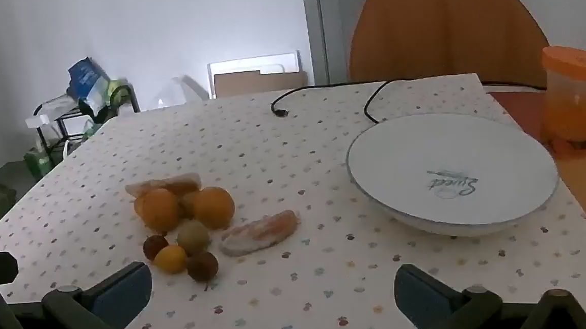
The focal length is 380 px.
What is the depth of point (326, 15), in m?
1.64
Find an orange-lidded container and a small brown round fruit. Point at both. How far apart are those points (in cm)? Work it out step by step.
Orange-lidded container: at (578, 74), depth ≈ 33.0 cm
Small brown round fruit: at (202, 267), depth ≈ 28.5 cm
Difference in the image plane ≈ 46.0 cm
Depth difference = 33.0 − 28.5 = 4.5 cm
Straight-line distance = √(difference in the image plane² + depth difference²) = √(46.0² + 4.5²) = 46.2 cm
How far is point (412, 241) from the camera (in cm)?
29.4
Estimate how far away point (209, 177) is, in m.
0.44
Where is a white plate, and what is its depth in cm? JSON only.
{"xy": [456, 175], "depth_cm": 35.1}
